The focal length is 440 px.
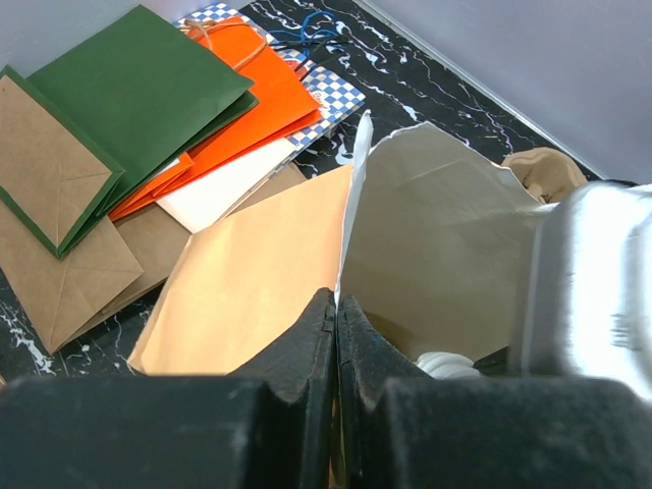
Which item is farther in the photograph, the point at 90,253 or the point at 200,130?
the point at 200,130

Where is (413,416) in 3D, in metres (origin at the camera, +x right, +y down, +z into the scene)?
(0.006, 0.012, 0.032)

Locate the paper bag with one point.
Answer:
(245, 275)

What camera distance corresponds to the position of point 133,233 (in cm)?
45.7

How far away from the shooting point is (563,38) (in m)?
0.565

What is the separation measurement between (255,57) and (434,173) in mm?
405

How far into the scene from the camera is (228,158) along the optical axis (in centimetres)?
48.2

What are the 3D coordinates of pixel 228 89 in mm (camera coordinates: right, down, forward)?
(-105, -168, 480)

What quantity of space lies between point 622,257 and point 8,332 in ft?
1.707

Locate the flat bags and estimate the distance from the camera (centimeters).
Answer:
[142,93], 48.2 centimeters

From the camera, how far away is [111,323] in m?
0.450

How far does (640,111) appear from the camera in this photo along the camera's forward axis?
55.5 cm

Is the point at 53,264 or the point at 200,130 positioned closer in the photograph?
the point at 53,264

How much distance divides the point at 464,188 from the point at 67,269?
381 millimetres

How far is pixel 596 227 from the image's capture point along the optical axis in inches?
2.82

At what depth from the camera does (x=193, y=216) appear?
462 millimetres

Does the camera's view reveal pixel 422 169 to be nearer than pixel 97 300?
Yes

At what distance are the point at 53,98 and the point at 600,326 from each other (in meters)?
0.562

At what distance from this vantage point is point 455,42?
67.9cm
